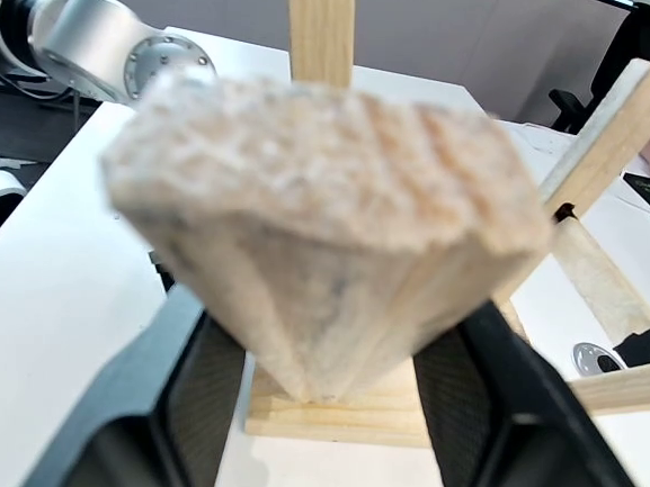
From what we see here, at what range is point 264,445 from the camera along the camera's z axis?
0.206 meters

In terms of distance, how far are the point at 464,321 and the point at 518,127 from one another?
721 millimetres

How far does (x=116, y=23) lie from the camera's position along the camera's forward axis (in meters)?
0.219

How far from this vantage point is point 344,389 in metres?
0.091

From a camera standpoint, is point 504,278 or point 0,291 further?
point 0,291

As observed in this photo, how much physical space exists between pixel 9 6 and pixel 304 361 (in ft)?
1.073

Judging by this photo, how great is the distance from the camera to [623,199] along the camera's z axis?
509 millimetres

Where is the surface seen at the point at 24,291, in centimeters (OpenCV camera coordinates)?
(-22.7, 3.7, 25.2)

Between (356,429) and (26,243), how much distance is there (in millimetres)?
303

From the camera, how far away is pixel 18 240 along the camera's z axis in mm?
283

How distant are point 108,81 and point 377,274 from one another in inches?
9.86

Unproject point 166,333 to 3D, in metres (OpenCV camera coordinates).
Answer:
(-0.029, 0.016, 0.061)

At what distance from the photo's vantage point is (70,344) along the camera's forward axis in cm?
23.1

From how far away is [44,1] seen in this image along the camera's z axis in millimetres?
224

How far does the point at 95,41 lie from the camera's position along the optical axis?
214 mm

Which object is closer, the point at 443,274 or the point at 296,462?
the point at 443,274

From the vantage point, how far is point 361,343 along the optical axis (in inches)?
2.60

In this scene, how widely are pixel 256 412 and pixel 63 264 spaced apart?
20.0 centimetres

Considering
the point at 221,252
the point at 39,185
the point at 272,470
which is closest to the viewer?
the point at 221,252

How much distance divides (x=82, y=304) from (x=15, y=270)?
0.218 ft

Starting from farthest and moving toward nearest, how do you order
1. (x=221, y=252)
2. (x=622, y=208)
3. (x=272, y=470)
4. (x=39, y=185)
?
(x=622, y=208) > (x=39, y=185) > (x=272, y=470) > (x=221, y=252)

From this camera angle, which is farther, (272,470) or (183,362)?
(272,470)

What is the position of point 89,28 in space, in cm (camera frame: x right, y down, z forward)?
(-14.4, -13.1, 21.2)
